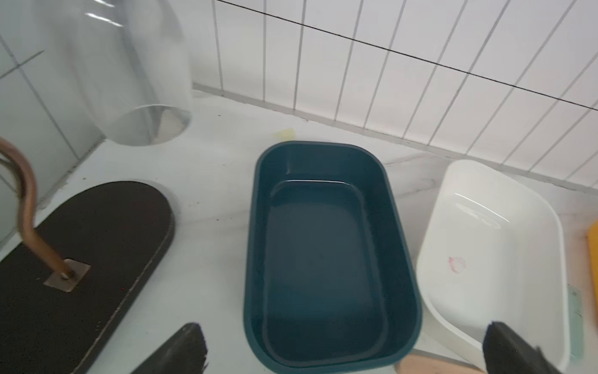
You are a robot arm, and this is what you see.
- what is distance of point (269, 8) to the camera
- Point (269, 8) sits about 41.6 cm away.
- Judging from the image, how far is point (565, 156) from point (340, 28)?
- Looks like 47.2 cm.
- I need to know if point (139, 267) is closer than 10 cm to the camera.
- no
